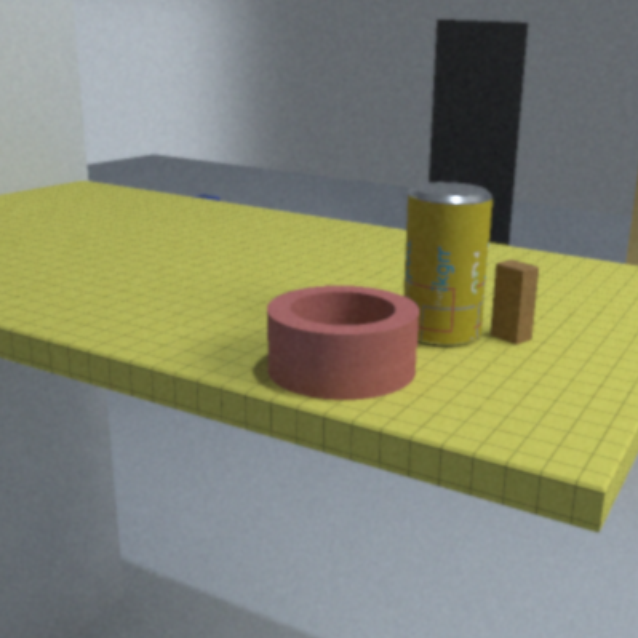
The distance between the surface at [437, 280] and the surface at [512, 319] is 7.5 cm.
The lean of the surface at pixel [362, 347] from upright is 0 deg.
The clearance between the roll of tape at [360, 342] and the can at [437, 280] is 2.4 cm.
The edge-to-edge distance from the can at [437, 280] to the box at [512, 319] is 0.8 cm.
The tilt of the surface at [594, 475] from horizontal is 1 deg.
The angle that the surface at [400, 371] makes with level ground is 90 deg.
